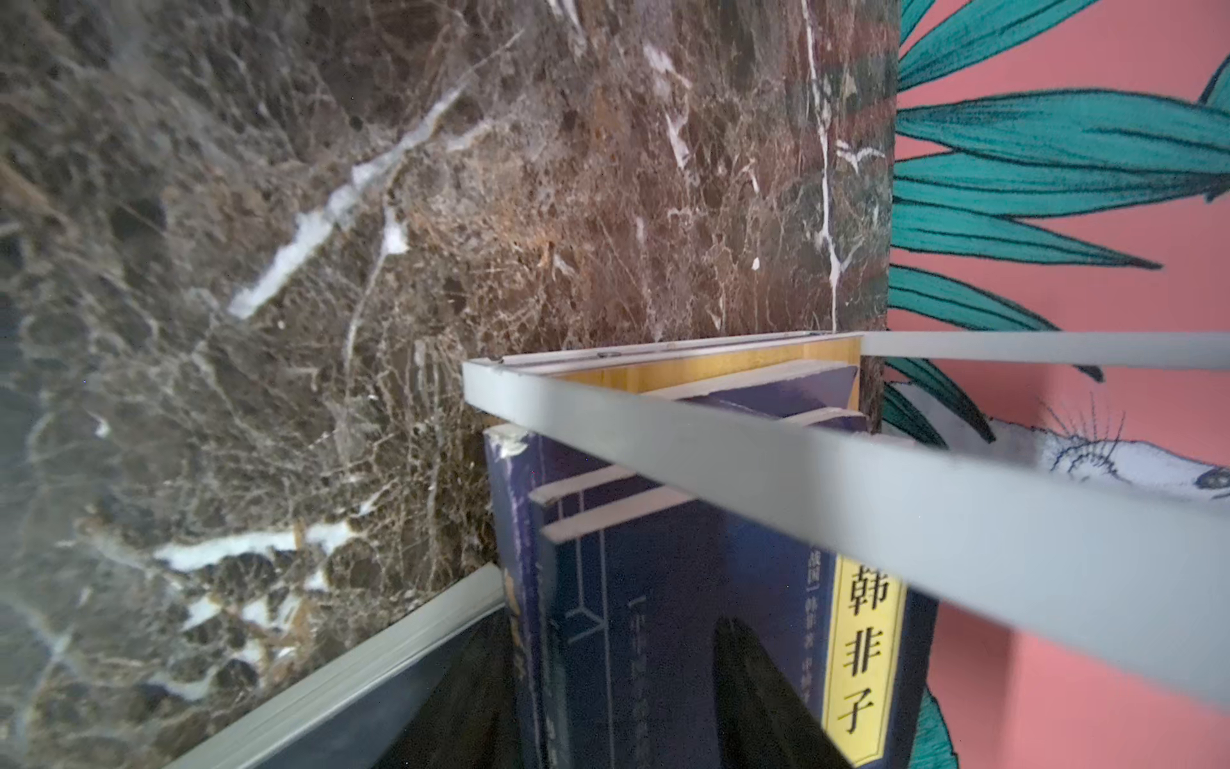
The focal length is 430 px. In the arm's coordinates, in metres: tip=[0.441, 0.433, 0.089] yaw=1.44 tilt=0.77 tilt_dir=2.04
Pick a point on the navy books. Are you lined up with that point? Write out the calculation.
Navy books: pixel (652, 600)
Going straight down, the gripper lands at: (603, 646)
Offset right in the picture ~ 0.012 m
Offset up in the picture ~ 0.008 m
Picture right, in the arm's axes = (cos(yaw), sin(yaw)) = (cos(1.44), sin(1.44)) = (0.130, 0.991)
Picture up, in the arm's axes = (-sin(yaw), cos(yaw)) = (-0.991, 0.130)
Move = offset right * picture right + offset up * picture up = 0.012 * (0.130, 0.991) + 0.008 * (-0.991, 0.130) = (-0.006, 0.013) m
Goal = tip + move = (0.441, 0.433) + (-0.006, 0.013) = (0.435, 0.446) m
Distance to move = sqrt((-0.006)**2 + 0.013**2) = 0.014 m
Lined up (within 0.02 m)? 0.014 < 0.02, so yes
